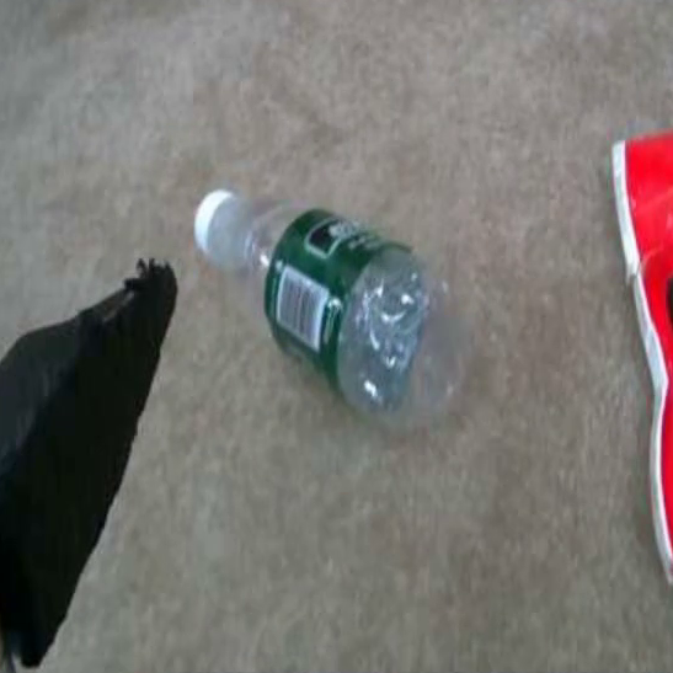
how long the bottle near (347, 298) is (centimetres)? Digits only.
17.0
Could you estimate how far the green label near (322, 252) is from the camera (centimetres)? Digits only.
27.3
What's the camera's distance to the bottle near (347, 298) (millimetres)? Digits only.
256
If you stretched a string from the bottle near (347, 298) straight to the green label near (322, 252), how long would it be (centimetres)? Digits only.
2.5
